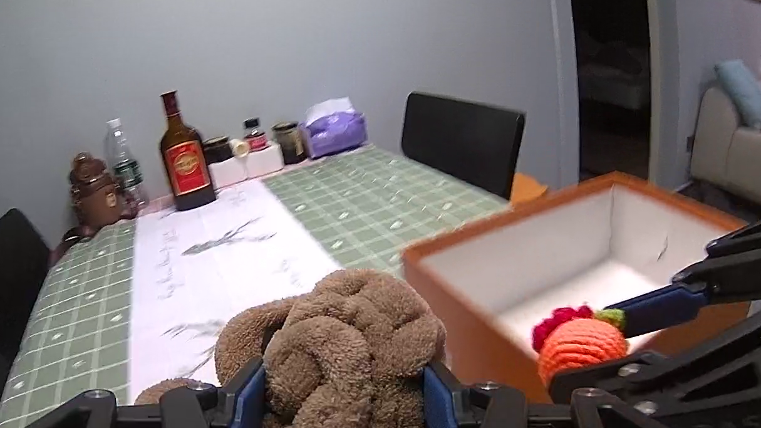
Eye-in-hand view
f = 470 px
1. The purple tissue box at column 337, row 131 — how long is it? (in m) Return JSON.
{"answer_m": 0.151}
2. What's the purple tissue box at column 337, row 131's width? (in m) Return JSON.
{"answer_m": 0.097}
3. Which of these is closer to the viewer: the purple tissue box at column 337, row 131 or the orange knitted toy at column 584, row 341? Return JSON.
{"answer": "orange knitted toy"}
